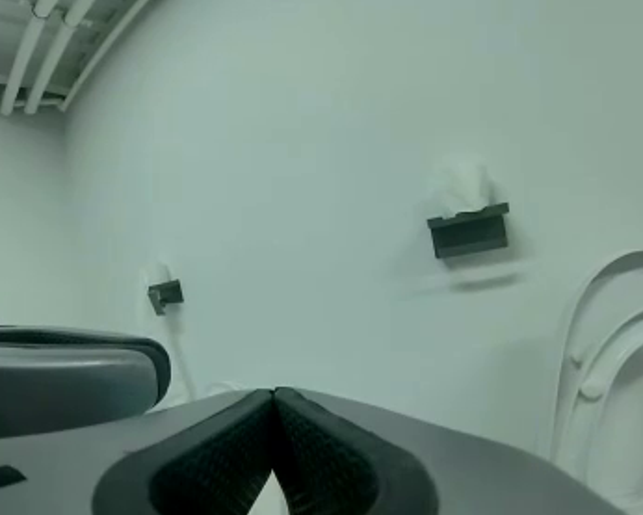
> Please report the distance between the lens and the point at (97, 19). Roughly is fine.
Roughly 115 centimeters from the viewpoint.
> Of the two, the toilet paper roll at (463, 186) and the point at (383, 363), which is closest to the camera?
The toilet paper roll at (463, 186), by the look of it.
> The point at (45, 305) or the dark holder at (467, 231): which one is farther away from the camera?
My answer is the point at (45, 305).
> depth from camera for the point at (108, 400)
Roughly is fine.
The point at (108, 400) sits about 7 centimeters away.
> Estimate how far from the lens the point at (314, 116) is. Roughly is fine.
77 centimeters from the camera.
> Okay, how far behind the point at (502, 129) does the point at (203, 82) sit? Roughly is fine.
The point at (203, 82) sits 32 centimeters further back.
